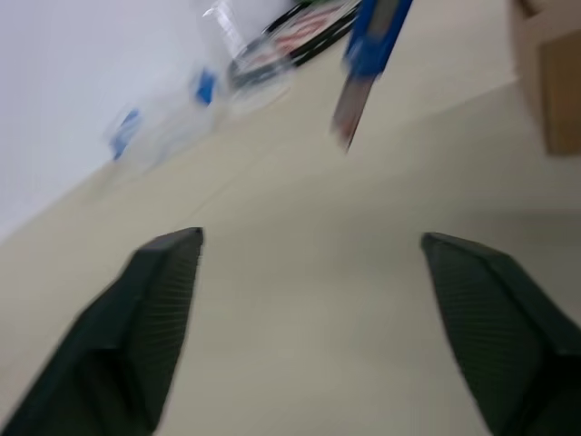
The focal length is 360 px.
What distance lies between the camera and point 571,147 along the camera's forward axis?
186mm

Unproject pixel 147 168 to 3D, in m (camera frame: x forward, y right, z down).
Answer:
(0.577, -0.231, -0.083)

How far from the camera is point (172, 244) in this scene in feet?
0.261

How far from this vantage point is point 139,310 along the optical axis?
62 mm

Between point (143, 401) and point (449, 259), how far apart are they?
2.91 inches

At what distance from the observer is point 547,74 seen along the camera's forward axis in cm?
17.0

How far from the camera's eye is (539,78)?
6.94 inches

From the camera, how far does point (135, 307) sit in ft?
0.201

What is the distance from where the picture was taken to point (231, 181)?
0.384m

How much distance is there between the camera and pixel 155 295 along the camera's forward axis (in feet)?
0.218

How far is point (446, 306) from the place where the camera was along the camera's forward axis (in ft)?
0.296

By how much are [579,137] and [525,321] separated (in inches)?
6.75

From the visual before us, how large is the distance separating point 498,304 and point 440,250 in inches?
1.11

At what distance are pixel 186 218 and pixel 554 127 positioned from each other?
0.307 metres

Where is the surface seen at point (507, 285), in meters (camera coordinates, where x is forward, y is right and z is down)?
(0.066, 0.040, 0.012)

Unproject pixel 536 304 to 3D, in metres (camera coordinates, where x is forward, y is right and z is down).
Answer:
(0.062, 0.044, 0.015)
